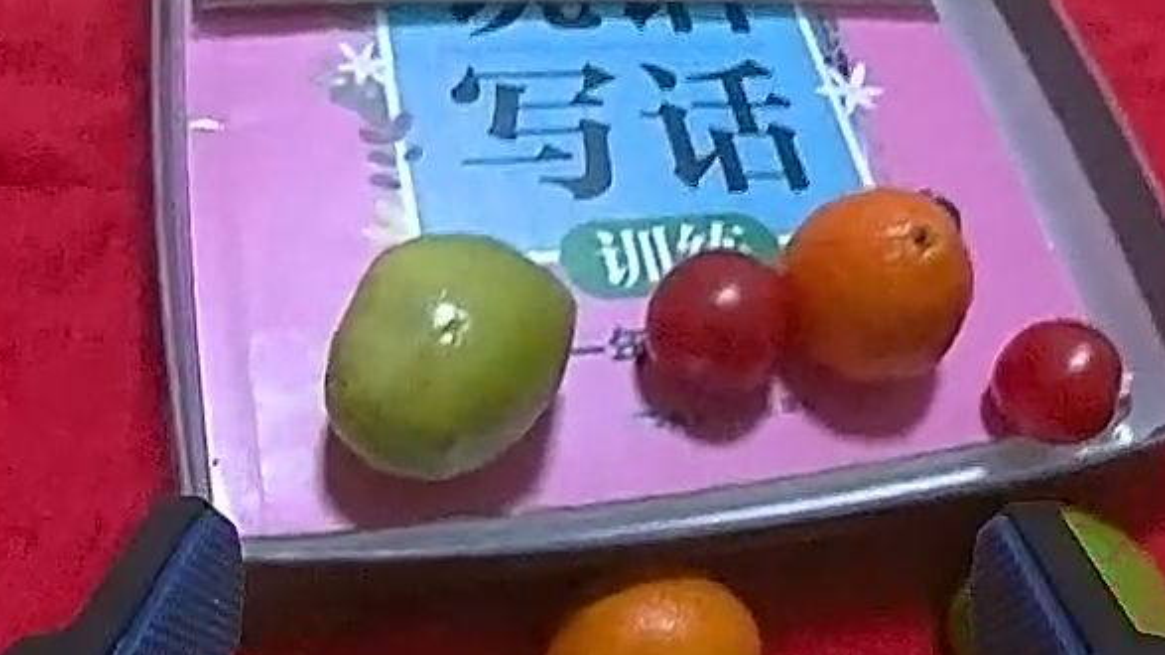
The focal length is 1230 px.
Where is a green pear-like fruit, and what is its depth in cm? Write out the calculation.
Location: (461, 328)
Edge pixels: (390, 473), (505, 244)
Apparent size = √((505 - 390)² + (473 - 244)²) = 256 px
Physical size ≈ 4.5 cm
Distance from the camera = focal length · physical size / apparent size = 1230 · 4.5 / 256 = 21.6 cm
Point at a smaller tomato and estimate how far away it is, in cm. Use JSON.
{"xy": [1056, 382], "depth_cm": 25.2}
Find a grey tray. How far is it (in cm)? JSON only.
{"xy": [1112, 221], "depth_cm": 29.7}
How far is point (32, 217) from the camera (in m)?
0.238
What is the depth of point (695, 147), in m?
0.293
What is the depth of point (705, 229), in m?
0.279
